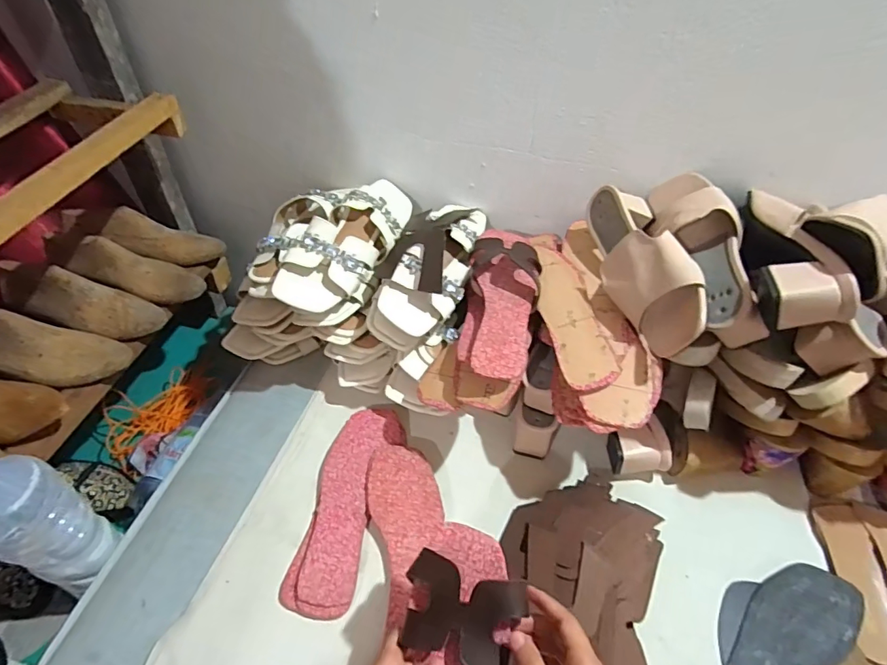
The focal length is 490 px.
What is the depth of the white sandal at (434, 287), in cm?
65.3
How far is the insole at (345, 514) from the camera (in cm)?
58.8
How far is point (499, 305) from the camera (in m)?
0.570
